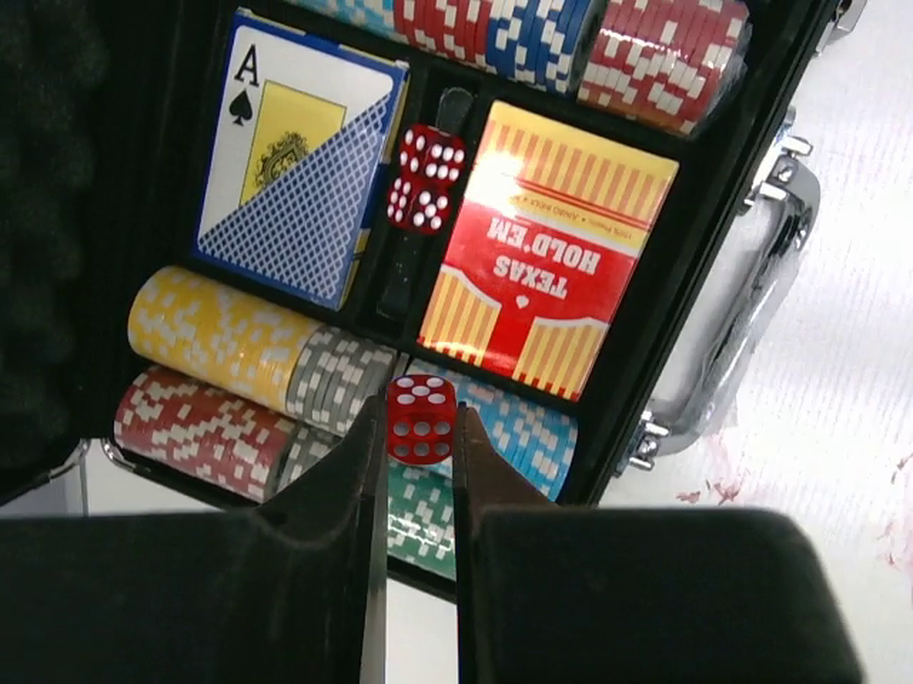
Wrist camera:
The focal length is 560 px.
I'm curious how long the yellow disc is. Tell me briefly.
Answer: Somewhere around 65 mm.
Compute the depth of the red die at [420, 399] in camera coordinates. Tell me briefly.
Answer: Roughly 144 mm.
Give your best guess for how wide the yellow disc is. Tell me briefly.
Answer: Probably around 37 mm.
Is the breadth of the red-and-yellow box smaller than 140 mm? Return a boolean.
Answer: True
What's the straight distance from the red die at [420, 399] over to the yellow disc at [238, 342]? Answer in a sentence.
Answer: It comes to 98 mm.
